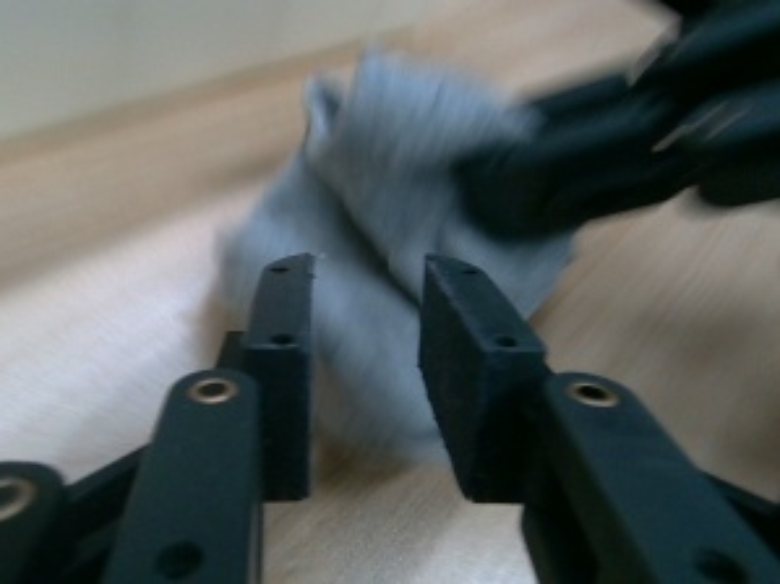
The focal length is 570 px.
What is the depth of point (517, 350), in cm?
7.5
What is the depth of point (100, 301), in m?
0.146
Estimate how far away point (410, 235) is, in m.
0.138
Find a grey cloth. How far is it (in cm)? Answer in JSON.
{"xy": [356, 207], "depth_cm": 13.7}
